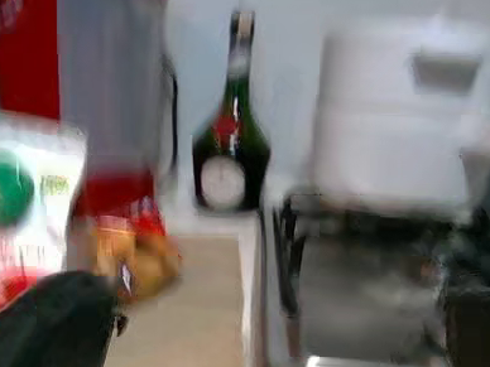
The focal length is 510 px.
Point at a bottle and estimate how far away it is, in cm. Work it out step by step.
Location: (231, 151)
Opposite edges: (231, 19), (231, 211)
Size in pixels = 211 − 19 = 192 px
Actual size ≈ 22.6 cm
Depth = focal length × actual size ÷ size in pixels = 510 × 22.6 ÷ 192 = 60.0 cm
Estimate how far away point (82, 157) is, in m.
0.242
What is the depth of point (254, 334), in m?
0.293
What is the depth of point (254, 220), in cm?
62.9
